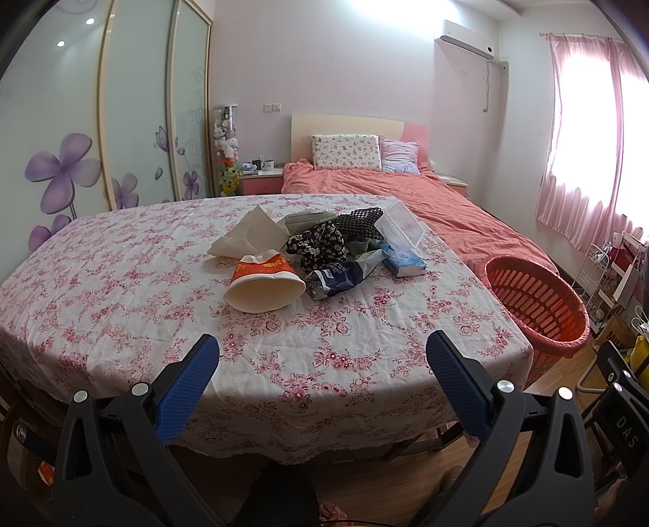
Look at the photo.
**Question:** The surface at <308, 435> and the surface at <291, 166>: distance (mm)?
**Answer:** 2256mm.

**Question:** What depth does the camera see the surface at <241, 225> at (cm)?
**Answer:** 36.9cm.

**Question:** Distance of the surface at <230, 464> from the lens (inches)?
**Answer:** 24.4in.

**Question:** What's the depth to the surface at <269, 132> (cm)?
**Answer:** 228.4cm.

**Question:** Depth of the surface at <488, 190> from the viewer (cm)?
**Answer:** 276.0cm.

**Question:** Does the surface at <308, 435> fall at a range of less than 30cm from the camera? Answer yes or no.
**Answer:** Yes.

